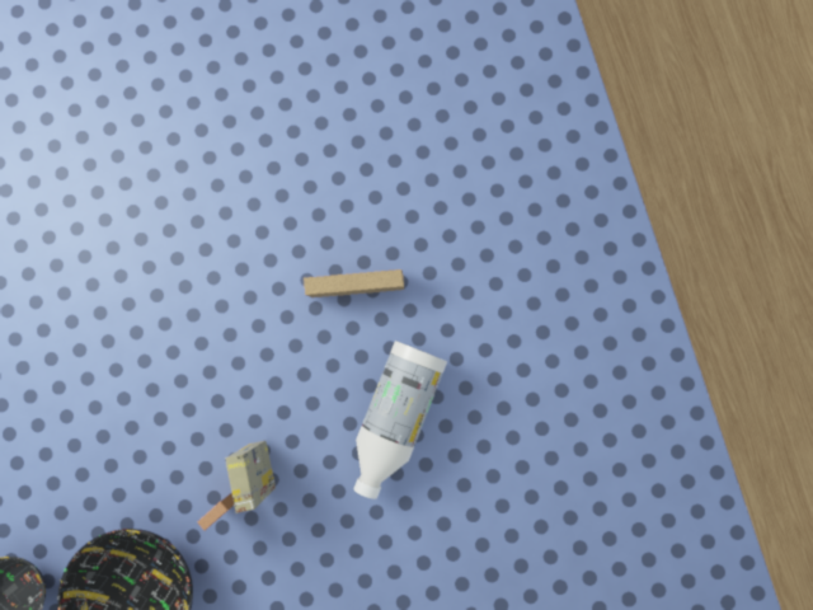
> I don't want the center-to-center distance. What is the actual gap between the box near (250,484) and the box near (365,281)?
19 centimetres.
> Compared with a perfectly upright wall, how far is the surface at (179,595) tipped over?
49 deg.
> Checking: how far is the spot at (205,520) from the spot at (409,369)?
29 centimetres.
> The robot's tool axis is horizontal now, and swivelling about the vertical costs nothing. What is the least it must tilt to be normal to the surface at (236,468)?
90 deg.
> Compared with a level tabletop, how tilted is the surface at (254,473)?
90 deg.
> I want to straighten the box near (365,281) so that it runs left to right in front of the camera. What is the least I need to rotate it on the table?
5 deg.
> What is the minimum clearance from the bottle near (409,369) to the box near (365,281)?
6 centimetres.
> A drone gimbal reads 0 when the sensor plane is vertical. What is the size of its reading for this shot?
86 deg.
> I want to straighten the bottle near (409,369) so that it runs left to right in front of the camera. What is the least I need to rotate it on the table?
68 deg.
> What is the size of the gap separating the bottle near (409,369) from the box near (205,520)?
14 centimetres.
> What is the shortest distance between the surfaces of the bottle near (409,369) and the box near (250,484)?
10 centimetres.
